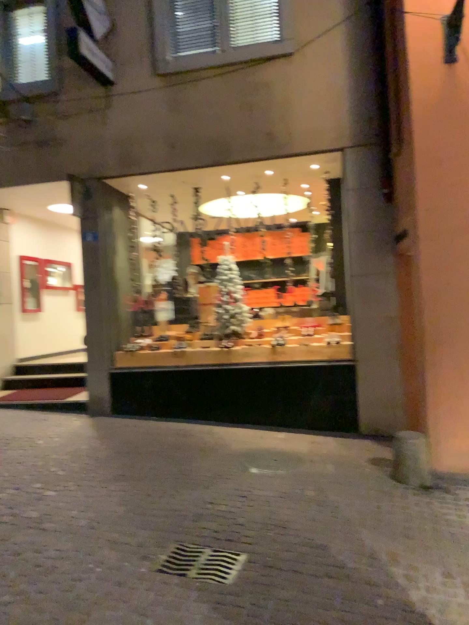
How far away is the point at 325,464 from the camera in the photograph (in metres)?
4.91

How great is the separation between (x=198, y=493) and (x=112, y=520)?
76cm

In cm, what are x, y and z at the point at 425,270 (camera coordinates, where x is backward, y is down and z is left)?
(-488, -33, -180)

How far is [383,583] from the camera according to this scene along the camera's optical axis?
2.93 meters

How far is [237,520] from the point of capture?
3684 millimetres

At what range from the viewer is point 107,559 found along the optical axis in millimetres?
3107

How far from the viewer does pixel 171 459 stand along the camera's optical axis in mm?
4930

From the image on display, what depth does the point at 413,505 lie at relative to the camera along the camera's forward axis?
4.04 m

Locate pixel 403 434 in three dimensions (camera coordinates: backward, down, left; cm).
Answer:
(-472, 117, -154)

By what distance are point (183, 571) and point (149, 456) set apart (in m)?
2.06

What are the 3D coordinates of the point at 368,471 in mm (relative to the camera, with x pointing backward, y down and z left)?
(-4746, 1514, -1238)

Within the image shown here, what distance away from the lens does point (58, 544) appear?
3.25m

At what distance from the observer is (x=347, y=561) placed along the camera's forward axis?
315 centimetres

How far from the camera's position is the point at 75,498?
3.98 meters

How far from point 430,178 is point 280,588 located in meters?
3.72
